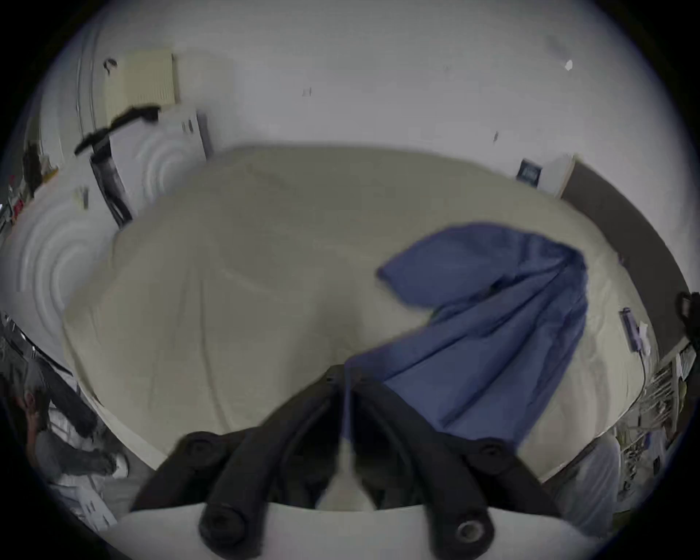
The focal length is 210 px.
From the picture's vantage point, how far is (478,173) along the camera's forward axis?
673 millimetres

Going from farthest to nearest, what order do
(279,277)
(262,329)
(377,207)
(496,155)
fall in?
(496,155), (377,207), (279,277), (262,329)

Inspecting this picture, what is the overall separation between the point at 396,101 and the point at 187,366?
45.56 inches

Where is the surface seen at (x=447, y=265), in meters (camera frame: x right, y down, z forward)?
(0.136, -0.022, 0.271)

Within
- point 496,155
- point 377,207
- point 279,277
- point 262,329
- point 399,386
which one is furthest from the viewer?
point 496,155

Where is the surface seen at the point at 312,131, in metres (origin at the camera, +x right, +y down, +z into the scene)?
(-0.191, -0.758, 0.858)

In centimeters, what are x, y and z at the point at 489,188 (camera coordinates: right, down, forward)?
(47.7, -31.9, 56.1)

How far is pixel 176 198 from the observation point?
0.464 metres

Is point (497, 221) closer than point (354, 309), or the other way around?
point (354, 309)

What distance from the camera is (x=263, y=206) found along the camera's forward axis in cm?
39.3

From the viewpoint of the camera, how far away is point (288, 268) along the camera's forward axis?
0.281 meters

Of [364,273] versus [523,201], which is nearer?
[364,273]

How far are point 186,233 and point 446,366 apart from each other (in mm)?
506

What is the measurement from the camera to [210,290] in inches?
9.99

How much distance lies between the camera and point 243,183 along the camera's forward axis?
0.478 meters

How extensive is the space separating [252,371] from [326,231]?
23.8 centimetres

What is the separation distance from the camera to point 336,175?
1.649 ft

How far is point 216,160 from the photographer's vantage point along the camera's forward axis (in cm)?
67.9

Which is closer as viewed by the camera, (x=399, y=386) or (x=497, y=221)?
(x=399, y=386)

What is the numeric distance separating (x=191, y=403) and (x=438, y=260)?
1.197ft

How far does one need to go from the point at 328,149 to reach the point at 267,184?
1.301 ft

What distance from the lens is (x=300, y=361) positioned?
0.201 metres

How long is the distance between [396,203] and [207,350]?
0.418 metres
